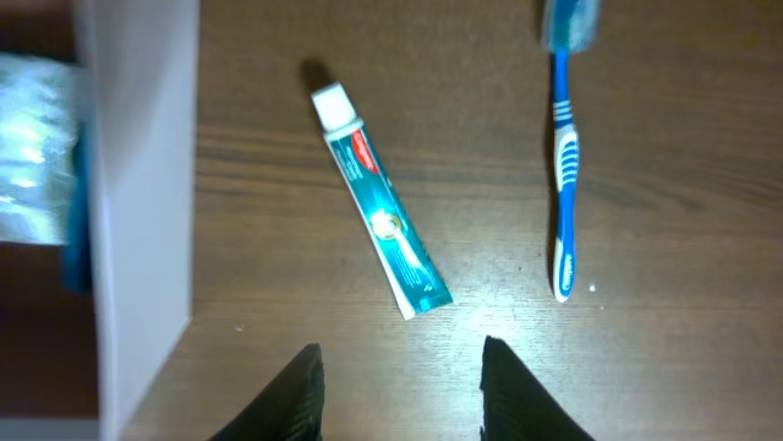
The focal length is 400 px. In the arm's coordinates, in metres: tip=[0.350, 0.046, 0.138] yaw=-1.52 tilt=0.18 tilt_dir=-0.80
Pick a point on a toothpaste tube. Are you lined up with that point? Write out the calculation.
Toothpaste tube: at (420, 288)
Spot straight below the gripper: (356, 212)
Offset right in the picture: about 0.036 m
Offset up in the picture: about -0.047 m
Picture right, in the arm's axes = (cos(yaw), sin(yaw)) = (cos(-1.52), sin(-1.52)) = (0.051, -0.999)
Picture up, in the arm's axes = (-sin(yaw), cos(yaw)) = (0.999, 0.051)
Move = offset right * picture right + offset up * picture up = 0.036 * (0.051, -0.999) + (-0.047) * (0.999, 0.051) = (-0.045, -0.038) m
New position = tip + move = (0.350, 0.046) + (-0.045, -0.038) = (0.305, 0.008) m
Length of the move = sqrt((-0.045)^2 + (-0.038)^2) = 0.059 m
Lined up (within 0.02 m)? 0.059 >= 0.02, so no
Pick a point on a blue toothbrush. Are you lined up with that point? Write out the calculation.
Blue toothbrush: at (564, 17)
Spot straight below the gripper: (356, 212)
Offset right in the picture: about 0.111 m
Offset up in the picture: about 0.100 m
Picture right, in the arm's axes = (cos(yaw), sin(yaw)) = (cos(-1.52), sin(-1.52)) = (0.051, -0.999)
Picture up, in the arm's axes = (-sin(yaw), cos(yaw)) = (0.999, 0.051)
Move = offset right * picture right + offset up * picture up = 0.111 * (0.051, -0.999) + 0.100 * (0.999, 0.051) = (0.106, -0.106) m
New position = tip + move = (0.350, 0.046) + (0.106, -0.106) = (0.456, -0.060) m
Length of the move = sqrt(0.106^2 + (-0.106)^2) = 0.150 m
Lined up (within 0.02 m)? 0.150 >= 0.02, so no
